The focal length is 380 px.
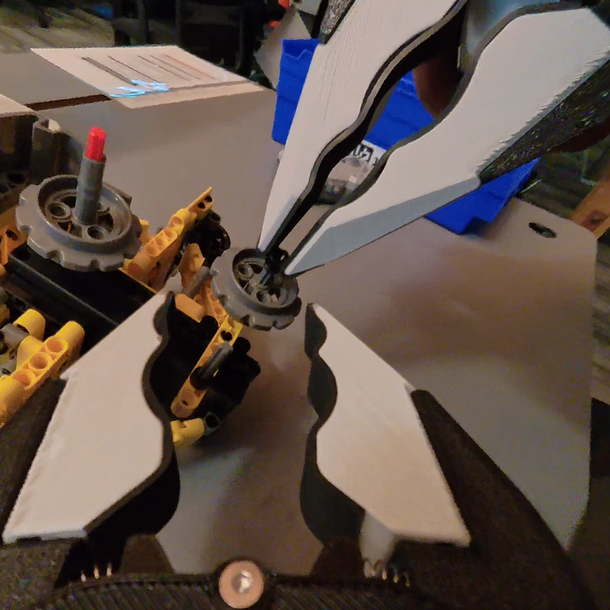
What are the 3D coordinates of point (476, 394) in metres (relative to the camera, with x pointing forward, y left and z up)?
(0.278, -0.114, -0.063)

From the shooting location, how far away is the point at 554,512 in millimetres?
225

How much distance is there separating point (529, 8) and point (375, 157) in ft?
1.178

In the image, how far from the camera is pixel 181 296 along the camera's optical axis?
154 mm

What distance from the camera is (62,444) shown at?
6.8cm

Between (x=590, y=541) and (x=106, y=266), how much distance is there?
0.870 ft

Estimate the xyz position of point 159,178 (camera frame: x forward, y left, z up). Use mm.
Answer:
(369, 144, 121)

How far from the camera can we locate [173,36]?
6.070 ft

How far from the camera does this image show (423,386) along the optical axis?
0.268m

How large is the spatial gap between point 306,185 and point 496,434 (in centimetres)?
21.0

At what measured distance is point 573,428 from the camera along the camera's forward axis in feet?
0.923

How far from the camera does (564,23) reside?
0.377 feet

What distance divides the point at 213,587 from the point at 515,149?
12.7cm

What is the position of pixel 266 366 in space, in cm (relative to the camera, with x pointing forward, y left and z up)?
(23.8, 2.6, -3.9)

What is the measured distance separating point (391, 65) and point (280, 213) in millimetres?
51

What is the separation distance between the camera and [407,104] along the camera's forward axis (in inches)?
16.57

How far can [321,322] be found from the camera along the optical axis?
0.397 feet

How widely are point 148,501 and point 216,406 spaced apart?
94 mm
